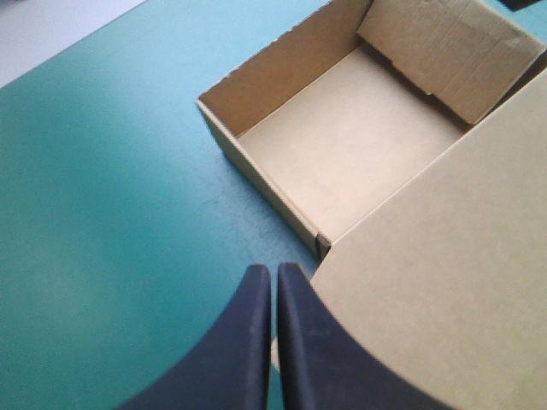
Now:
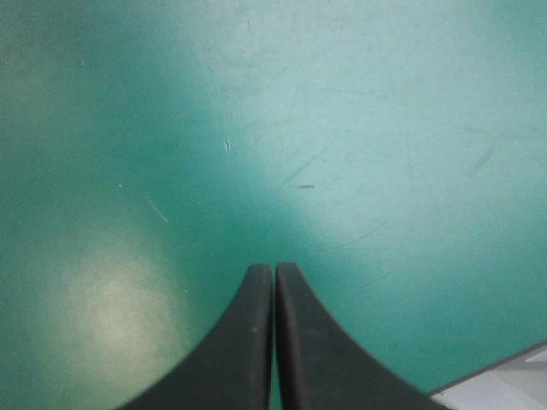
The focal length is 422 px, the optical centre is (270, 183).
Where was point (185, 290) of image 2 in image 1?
out of view
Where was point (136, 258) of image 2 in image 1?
out of view
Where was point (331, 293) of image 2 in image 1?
out of view
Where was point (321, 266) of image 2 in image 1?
out of view
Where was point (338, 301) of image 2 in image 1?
out of view
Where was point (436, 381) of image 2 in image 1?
out of view
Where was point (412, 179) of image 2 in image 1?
out of view
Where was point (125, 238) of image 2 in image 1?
out of view
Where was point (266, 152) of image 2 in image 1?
out of view
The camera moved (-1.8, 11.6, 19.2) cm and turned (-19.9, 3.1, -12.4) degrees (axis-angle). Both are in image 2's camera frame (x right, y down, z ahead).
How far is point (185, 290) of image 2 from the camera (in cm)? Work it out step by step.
In image 1: out of view, so can't triangulate
Estimated depth ~ 24.3 cm
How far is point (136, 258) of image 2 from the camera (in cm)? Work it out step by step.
In image 1: out of view, so can't triangulate
Estimated depth ~ 24.5 cm
